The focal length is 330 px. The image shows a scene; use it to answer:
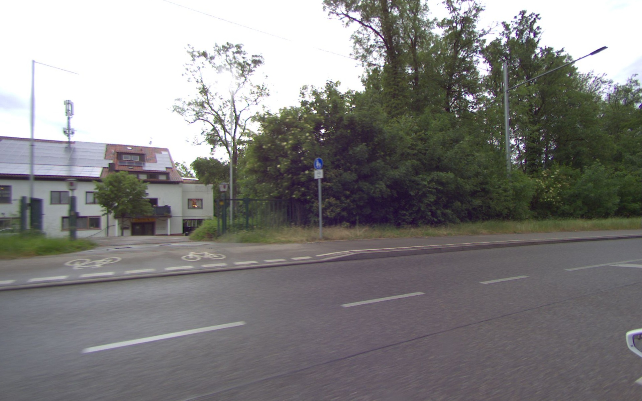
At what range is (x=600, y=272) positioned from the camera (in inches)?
276

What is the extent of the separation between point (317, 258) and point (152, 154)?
5354 cm

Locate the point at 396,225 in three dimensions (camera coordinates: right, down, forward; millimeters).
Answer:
(3681, 1077, 16671)

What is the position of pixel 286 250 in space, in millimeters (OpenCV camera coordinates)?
(-995, 1233, 8846)

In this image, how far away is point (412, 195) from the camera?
53.0ft

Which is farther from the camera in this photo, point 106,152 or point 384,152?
point 106,152

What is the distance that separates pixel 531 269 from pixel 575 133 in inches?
1284

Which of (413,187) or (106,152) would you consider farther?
(106,152)

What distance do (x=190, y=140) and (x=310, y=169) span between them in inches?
1379

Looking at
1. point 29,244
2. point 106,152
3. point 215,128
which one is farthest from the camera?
point 106,152

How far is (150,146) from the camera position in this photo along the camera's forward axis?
57147 mm

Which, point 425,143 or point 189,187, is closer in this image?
point 425,143

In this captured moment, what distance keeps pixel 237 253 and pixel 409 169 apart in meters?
10.4

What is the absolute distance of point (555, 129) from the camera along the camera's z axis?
105 ft

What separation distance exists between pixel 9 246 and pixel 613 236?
69.5ft

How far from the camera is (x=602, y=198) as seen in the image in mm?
25953

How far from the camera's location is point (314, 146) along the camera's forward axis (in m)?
14.2

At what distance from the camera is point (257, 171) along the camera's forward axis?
50.1ft

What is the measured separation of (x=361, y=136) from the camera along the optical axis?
15.2 m

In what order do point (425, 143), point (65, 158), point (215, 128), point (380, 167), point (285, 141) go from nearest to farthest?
point (285, 141)
point (380, 167)
point (425, 143)
point (215, 128)
point (65, 158)

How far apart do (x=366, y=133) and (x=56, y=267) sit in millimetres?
12078

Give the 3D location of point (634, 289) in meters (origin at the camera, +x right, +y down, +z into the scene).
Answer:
(5.41, 1.45, 5.72)

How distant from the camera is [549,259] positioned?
856 cm
